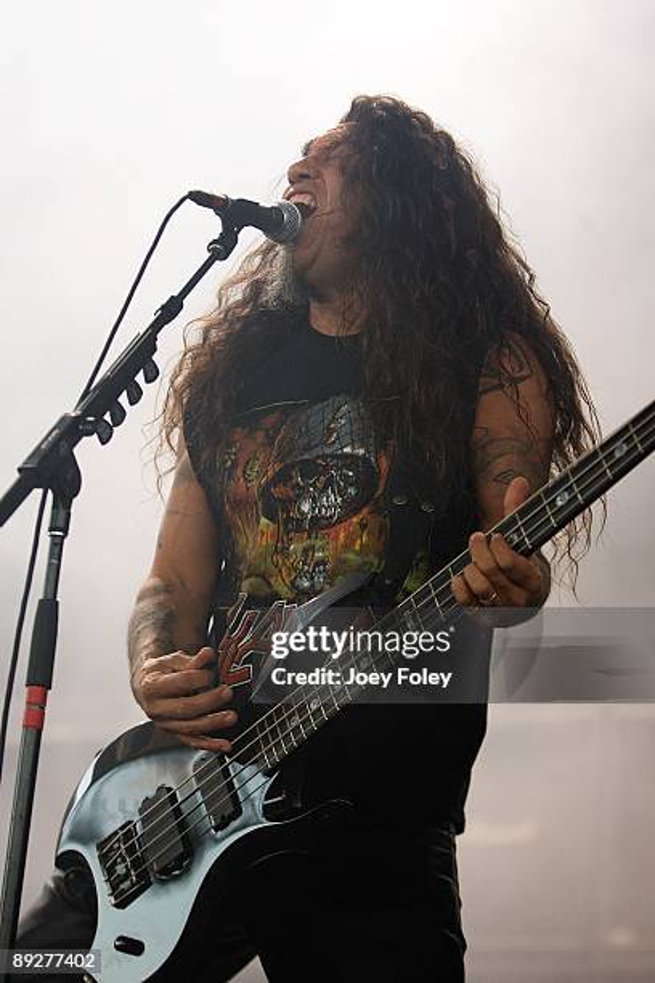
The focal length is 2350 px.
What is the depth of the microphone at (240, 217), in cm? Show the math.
Edge pixels: (190, 201), (301, 215)
Physical size parallel to the image plane ≈ 13.4 cm
Size in pixels = √((301 - 190)² + (215 - 201)²) = 112 px
Distance = focal length · physical size / size in pixels = 2350 · 13.4 / 112 = 281.2 cm
